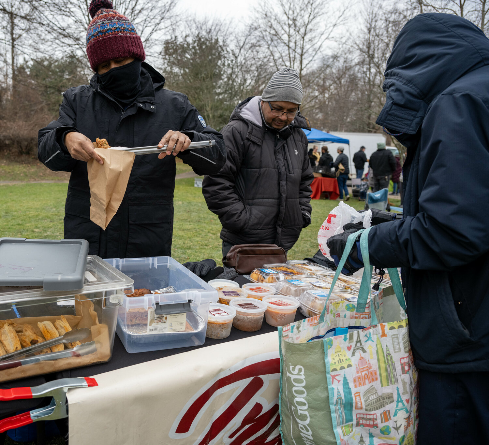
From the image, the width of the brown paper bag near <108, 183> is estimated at 0.4 ft.
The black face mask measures 0.6 ft across.
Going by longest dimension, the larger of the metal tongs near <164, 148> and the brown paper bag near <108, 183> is the metal tongs.
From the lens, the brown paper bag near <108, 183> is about 5.6 ft away.
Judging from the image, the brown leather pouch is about 0.9 ft long.
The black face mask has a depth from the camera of 6.7 ft.
